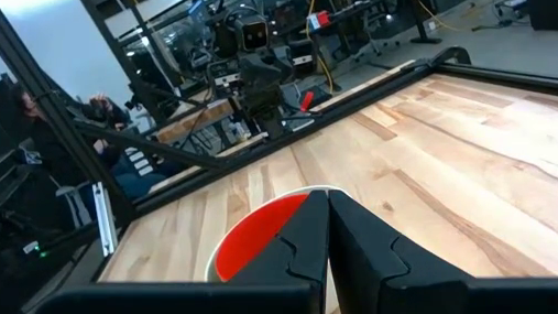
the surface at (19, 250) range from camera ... 0.786m
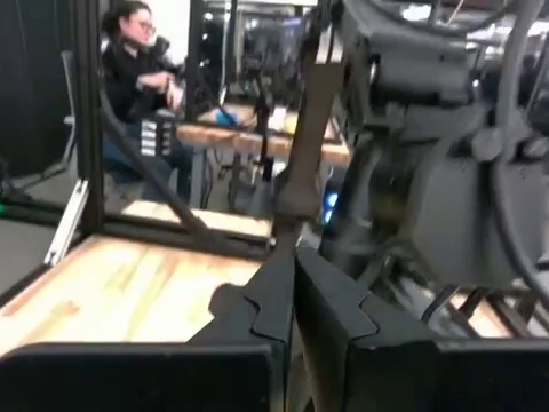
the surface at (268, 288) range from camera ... 0.077m
